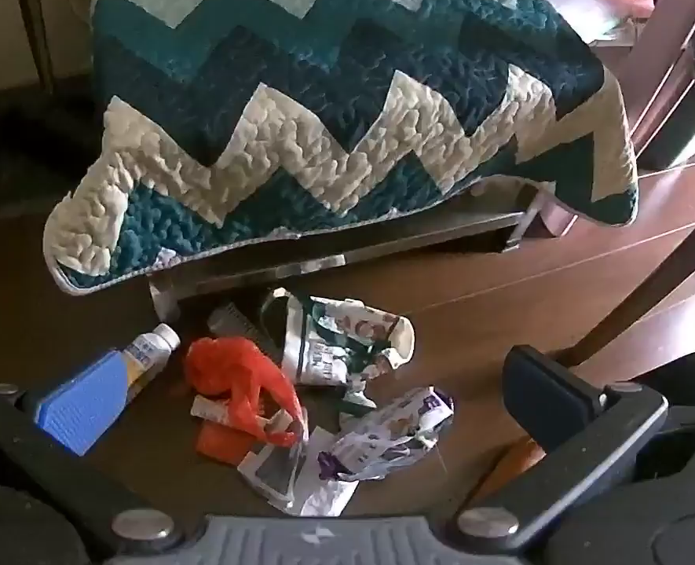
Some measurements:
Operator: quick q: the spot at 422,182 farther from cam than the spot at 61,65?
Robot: No.
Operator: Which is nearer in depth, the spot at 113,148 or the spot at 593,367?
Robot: The spot at 113,148.
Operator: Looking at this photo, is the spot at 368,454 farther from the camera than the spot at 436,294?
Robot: No.
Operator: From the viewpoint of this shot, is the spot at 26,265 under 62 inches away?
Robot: Yes.
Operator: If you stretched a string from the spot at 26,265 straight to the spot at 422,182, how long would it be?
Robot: Approx. 24 inches.
